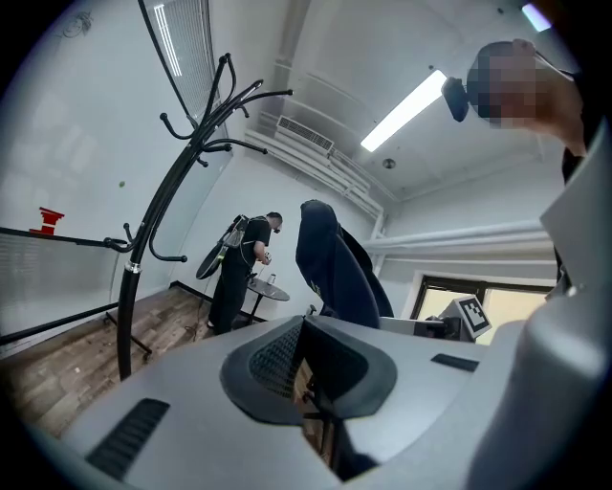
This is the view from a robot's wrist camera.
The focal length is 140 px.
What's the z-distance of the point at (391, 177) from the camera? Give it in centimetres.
231.7 cm
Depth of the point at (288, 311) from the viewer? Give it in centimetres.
233.0 cm
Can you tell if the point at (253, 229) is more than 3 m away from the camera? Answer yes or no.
no
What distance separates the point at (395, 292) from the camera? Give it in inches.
77.0 in
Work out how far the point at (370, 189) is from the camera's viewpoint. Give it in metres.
2.567 m
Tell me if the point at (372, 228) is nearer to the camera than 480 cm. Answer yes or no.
yes
